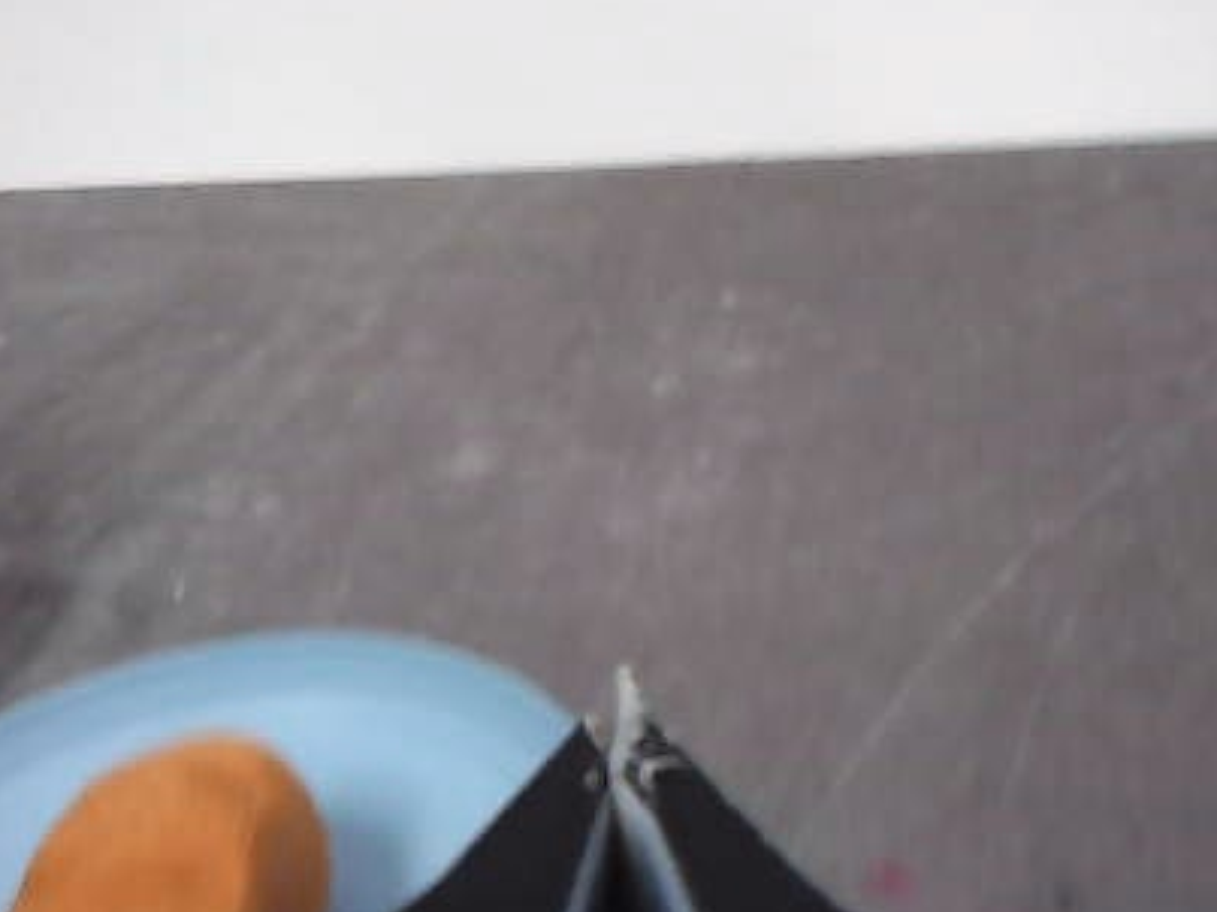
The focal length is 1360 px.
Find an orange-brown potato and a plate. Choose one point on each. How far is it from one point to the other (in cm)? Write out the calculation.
Orange-brown potato: at (176, 889), depth ≈ 25.6 cm
Plate: at (409, 735), depth ≈ 36.0 cm
Gap in the image plane ≈ 2.9 cm
Depth gap = 36.0 - 25.6 = 10.4 cm
Total distance = √(gap in the image plane² + depth gap²) = √(2.9² + 10.4²) = 10.8 cm
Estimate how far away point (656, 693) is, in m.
0.377
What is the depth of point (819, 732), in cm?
35.6
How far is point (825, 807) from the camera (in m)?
0.332
